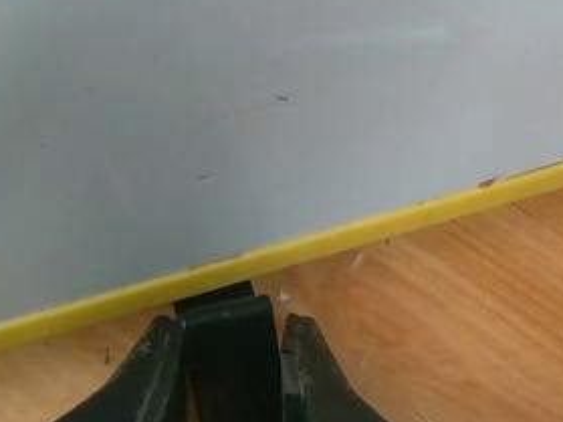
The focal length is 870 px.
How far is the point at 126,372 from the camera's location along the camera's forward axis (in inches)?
4.60

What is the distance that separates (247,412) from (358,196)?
0.132 ft

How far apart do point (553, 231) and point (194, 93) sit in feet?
0.280

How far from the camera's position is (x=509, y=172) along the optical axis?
0.150 meters

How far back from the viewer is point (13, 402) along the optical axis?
149mm

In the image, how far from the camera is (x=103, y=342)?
0.503 feet

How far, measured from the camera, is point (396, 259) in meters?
0.165

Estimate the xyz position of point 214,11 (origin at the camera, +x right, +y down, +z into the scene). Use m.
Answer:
(-0.009, -0.026, 0.112)

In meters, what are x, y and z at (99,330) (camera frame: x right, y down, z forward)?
(-0.032, 0.021, 0.154)

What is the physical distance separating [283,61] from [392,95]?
0.063ft

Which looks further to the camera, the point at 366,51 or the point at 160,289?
the point at 160,289

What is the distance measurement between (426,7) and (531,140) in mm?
37

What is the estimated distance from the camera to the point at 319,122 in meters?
0.130

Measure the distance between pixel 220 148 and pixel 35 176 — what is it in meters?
0.027

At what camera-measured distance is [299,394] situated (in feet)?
0.353

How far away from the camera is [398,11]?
0.393 ft

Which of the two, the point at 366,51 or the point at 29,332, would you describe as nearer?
the point at 366,51

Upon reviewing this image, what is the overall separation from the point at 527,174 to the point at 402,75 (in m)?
0.038

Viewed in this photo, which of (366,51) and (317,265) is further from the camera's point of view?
(317,265)

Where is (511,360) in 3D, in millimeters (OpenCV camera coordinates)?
(43, 28, 164)

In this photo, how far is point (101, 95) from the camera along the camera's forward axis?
0.117m
